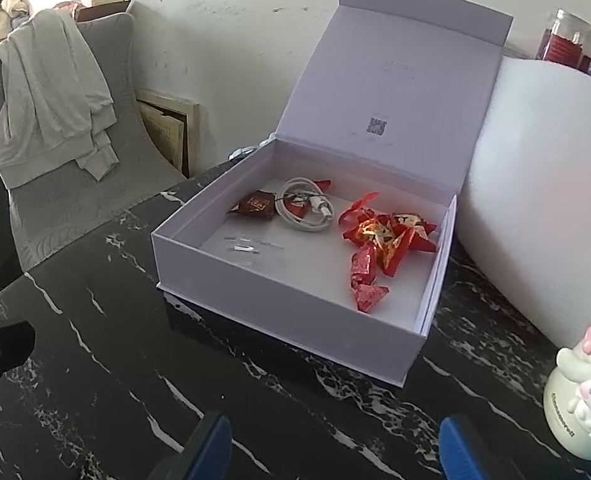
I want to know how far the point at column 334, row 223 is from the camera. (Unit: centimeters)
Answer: 43.6 cm
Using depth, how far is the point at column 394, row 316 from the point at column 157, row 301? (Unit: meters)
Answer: 0.212 m
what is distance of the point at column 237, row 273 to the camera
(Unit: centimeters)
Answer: 28.5 cm
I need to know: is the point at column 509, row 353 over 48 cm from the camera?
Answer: No
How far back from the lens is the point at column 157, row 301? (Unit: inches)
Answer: 12.9 in
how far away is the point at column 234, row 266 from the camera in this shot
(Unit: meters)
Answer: 0.282 m
